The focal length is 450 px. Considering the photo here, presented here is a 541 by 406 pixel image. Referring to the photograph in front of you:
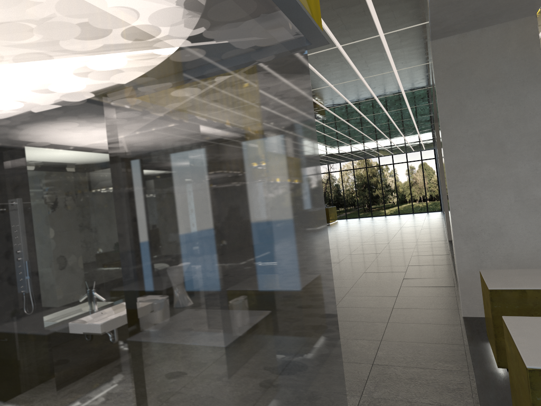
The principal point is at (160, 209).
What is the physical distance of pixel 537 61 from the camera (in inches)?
312

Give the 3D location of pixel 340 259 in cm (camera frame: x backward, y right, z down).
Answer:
(-1802, 717, 200)

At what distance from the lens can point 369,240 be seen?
78.3ft

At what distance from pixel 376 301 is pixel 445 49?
561cm

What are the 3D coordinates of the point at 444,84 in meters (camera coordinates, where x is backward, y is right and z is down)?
(-8.67, 5.45, -2.41)

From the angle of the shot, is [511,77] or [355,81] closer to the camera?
[511,77]

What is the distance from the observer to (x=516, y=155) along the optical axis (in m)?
8.15

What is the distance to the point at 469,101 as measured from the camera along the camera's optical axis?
8.47 metres

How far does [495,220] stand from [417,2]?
167 inches

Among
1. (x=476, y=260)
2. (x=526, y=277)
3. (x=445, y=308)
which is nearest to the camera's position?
(x=526, y=277)

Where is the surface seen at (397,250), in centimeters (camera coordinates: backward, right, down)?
(-1902, 998, 171)

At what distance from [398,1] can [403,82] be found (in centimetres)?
716

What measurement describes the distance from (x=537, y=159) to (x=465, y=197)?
4.09 feet

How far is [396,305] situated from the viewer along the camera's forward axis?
10.1 metres

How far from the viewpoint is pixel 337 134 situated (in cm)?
2464

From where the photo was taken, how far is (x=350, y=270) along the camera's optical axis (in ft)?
49.9

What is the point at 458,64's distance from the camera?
853cm

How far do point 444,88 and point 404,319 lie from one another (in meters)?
4.55

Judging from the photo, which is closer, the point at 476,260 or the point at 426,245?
the point at 476,260

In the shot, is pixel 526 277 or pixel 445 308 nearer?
pixel 526 277

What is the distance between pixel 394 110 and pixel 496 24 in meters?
11.7

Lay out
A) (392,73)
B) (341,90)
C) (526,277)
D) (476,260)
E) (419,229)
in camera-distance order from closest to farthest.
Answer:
1. (526,277)
2. (476,260)
3. (392,73)
4. (341,90)
5. (419,229)

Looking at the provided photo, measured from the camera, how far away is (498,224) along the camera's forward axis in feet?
27.4
